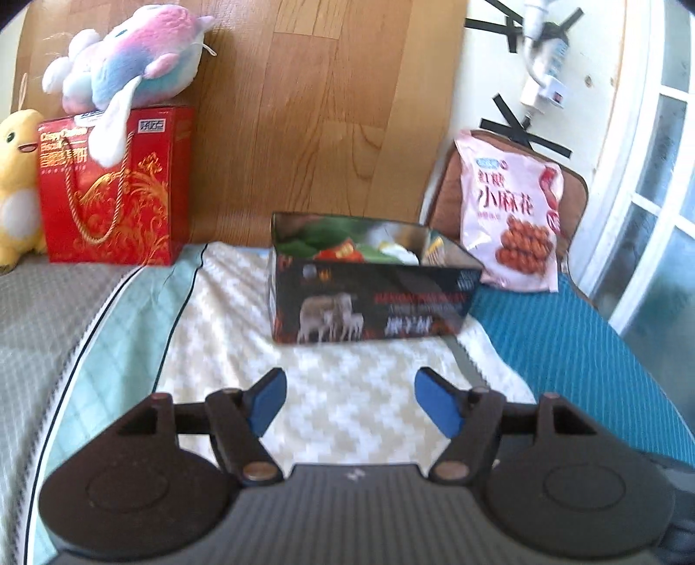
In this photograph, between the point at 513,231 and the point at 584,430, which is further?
the point at 513,231

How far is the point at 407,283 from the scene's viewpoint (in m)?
0.284

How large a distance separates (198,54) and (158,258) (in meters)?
0.257

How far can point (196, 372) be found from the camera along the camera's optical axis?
22.9 cm

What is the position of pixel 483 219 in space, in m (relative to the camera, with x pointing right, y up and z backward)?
(0.184, 0.113, -0.429)

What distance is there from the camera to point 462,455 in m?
0.063

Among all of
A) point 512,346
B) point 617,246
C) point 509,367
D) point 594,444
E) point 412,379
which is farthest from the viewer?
point 617,246

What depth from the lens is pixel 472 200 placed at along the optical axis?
1.428 feet

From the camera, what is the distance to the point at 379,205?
1.633 feet

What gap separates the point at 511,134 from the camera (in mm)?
456

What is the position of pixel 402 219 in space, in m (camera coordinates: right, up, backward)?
(0.079, 0.131, -0.521)

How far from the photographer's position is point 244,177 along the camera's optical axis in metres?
0.423

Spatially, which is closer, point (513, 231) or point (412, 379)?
point (412, 379)

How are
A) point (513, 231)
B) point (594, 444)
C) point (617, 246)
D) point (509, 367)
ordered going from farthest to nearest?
1. point (617, 246)
2. point (513, 231)
3. point (509, 367)
4. point (594, 444)

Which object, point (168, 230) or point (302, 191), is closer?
point (168, 230)

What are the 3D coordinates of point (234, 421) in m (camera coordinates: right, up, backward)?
(-0.032, -0.033, -0.079)

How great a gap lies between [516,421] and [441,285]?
220mm

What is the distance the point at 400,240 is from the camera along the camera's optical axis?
402 millimetres

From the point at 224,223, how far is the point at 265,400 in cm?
40.9

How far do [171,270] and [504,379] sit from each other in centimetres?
38.9

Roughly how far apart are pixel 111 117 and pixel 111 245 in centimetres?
16.9

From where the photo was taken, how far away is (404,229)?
0.395 meters

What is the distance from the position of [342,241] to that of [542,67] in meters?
0.431
